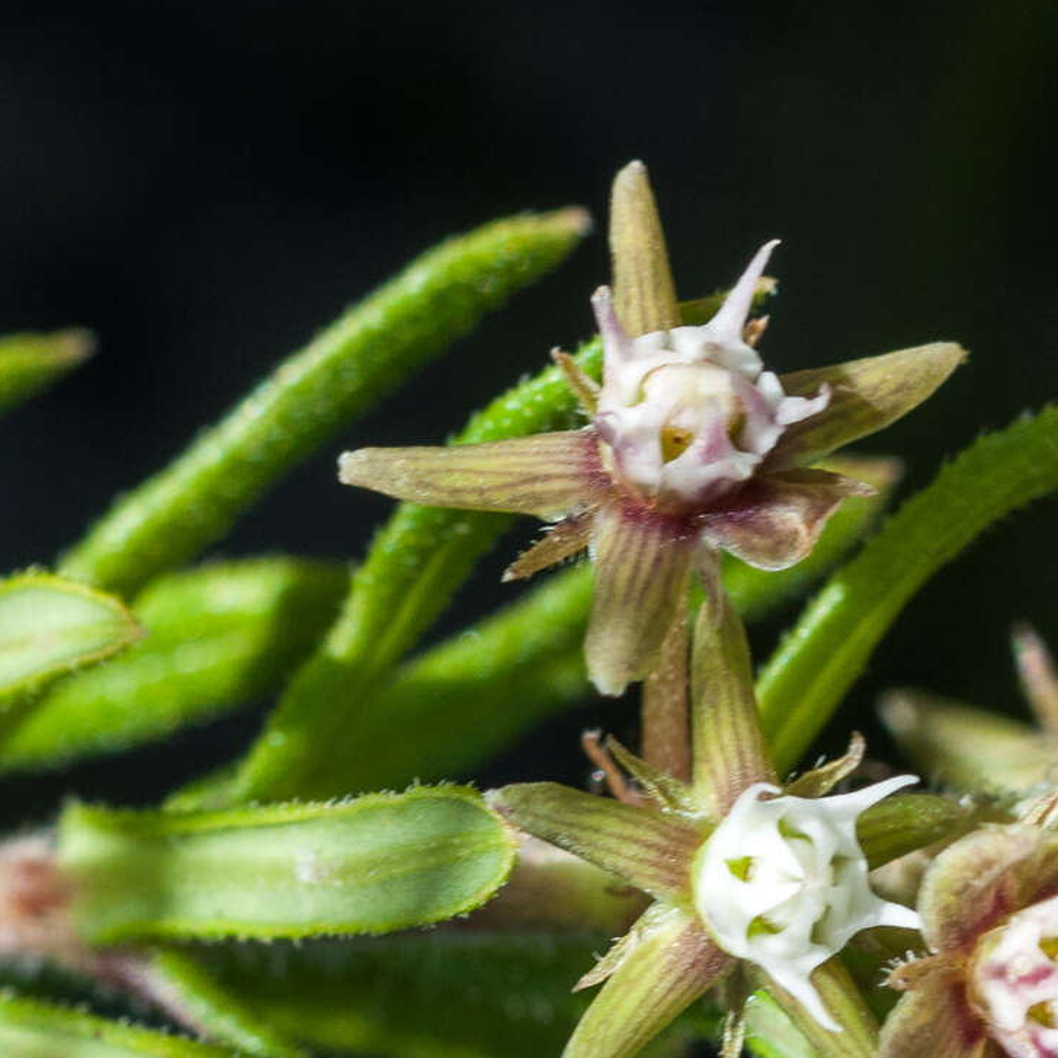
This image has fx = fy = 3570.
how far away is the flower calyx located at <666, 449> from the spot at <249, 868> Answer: The distance is about 11 millimeters.
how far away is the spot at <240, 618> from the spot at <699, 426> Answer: The distance is about 15 millimeters.
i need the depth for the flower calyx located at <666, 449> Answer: Approximately 57 millimeters.
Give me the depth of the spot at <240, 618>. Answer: It's roughly 68 millimeters from the lens.
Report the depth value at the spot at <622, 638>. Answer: About 57 millimeters.
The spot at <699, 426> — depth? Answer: It's about 57 millimeters away.
